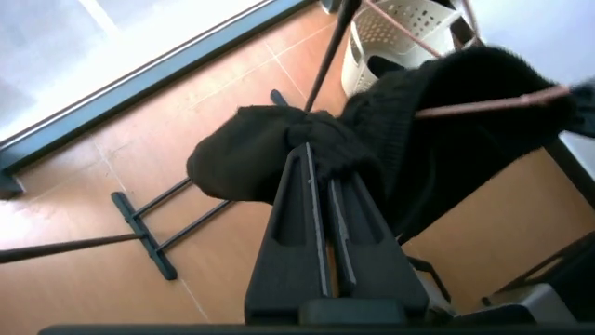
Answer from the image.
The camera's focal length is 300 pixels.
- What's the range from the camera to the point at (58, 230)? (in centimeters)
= 115.3
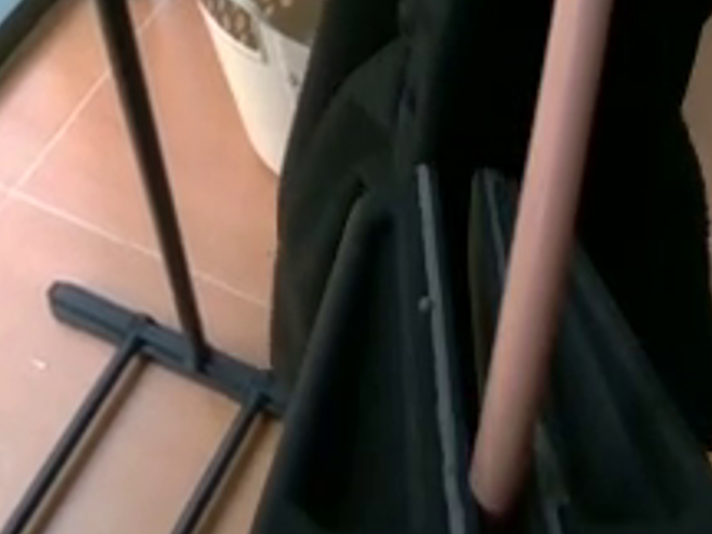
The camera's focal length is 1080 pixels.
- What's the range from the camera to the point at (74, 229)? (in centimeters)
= 134.3
